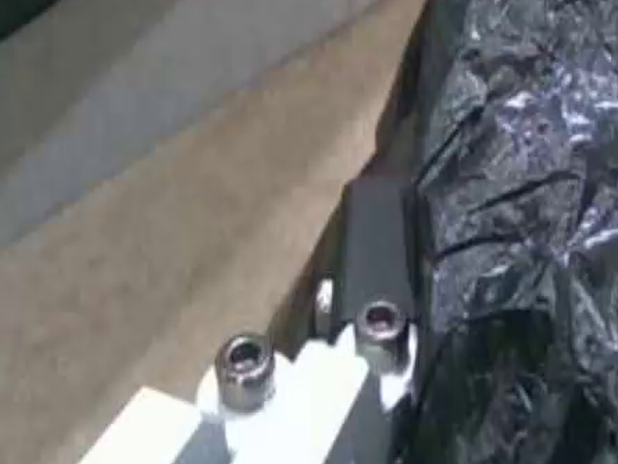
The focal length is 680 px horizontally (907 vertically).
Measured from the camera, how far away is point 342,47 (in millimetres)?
604

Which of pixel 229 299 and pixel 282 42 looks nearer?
pixel 229 299

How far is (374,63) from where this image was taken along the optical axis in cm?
59.7

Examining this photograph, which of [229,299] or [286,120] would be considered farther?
[286,120]

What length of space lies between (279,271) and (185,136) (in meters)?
0.126

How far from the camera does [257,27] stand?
547mm

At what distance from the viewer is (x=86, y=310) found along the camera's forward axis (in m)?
0.490

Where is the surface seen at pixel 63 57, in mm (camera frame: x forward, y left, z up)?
(457, 159, 86)

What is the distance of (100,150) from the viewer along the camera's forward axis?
51.8cm

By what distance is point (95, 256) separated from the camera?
51.0 cm

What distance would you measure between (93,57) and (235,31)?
0.113m

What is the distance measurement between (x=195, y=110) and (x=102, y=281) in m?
0.126

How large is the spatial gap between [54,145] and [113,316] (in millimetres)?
98

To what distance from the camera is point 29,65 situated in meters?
0.445

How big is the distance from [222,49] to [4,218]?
17.9 cm

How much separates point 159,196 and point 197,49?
89mm

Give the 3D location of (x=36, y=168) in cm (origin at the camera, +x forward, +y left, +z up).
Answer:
(49.1, 18.6, 3.4)

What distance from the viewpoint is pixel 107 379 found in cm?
46.4

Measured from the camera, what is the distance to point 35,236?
51.7 cm

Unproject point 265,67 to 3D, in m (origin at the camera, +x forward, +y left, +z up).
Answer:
(0.580, 0.035, 0.106)
